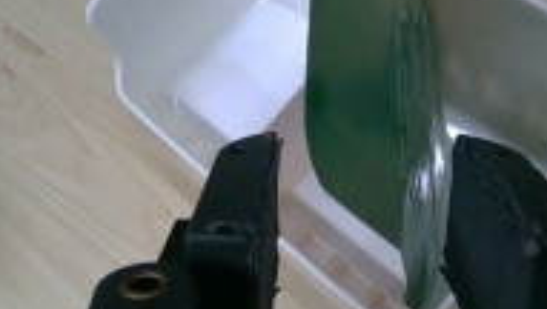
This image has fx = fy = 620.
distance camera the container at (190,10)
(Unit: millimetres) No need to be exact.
Approx. 367 mm.
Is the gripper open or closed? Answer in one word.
Open
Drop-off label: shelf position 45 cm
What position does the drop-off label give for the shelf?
The label gives the shelf position as 45 cm.
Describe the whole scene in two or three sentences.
Two black gripper jaws reach in from the bottom of the view, with a green item that has a shiny, clear, wrinkled edge between them. Behind it are white plastic bin-like surfaces. A pale wood-grain surface fills the left side.
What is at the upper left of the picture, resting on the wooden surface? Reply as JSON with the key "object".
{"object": "white plastic container"}
